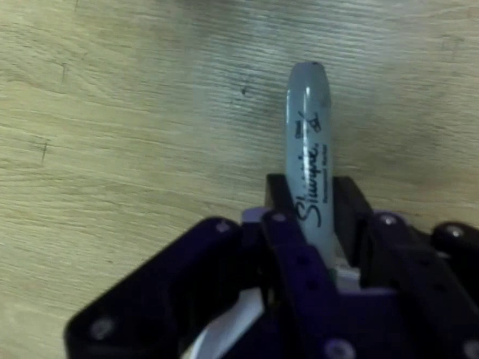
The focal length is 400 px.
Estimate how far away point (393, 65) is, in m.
0.267
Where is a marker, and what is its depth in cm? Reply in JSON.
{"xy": [308, 126], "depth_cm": 17.0}
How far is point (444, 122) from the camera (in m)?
0.262
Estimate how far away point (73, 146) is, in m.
0.304
